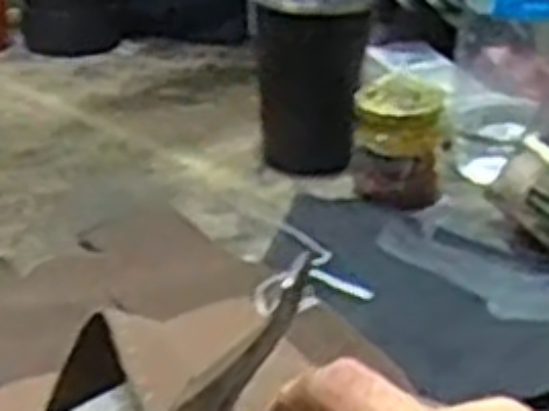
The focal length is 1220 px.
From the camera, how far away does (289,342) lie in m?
0.66

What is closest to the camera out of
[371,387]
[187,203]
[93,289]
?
[371,387]

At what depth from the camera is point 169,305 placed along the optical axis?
2.365 ft

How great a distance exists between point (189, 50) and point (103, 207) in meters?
0.34

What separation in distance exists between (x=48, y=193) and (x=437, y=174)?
279 mm

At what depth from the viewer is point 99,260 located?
770 millimetres

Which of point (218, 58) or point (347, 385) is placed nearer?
point (347, 385)

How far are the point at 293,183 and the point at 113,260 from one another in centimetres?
16.1

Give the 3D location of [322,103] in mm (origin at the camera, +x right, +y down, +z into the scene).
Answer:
(33, -71, 850)

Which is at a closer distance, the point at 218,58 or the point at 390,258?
the point at 390,258

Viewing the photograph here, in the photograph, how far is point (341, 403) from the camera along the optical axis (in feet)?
1.15

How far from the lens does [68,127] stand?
96.2 cm

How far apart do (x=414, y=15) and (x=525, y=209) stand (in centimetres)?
28.1

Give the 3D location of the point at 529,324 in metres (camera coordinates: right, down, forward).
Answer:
(0.139, 0.065, 0.681)

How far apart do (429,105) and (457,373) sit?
24.2 cm

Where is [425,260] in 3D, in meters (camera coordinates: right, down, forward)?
(0.090, 0.033, 0.744)

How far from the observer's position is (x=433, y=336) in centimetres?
68.4

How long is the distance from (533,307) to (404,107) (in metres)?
0.19

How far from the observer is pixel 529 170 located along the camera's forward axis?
0.79m

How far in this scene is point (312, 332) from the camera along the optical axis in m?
0.67

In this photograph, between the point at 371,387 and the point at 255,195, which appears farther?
the point at 255,195

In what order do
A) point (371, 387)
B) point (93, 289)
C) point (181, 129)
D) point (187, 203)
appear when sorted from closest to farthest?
point (371, 387) → point (93, 289) → point (187, 203) → point (181, 129)

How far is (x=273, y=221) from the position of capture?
81.3 cm
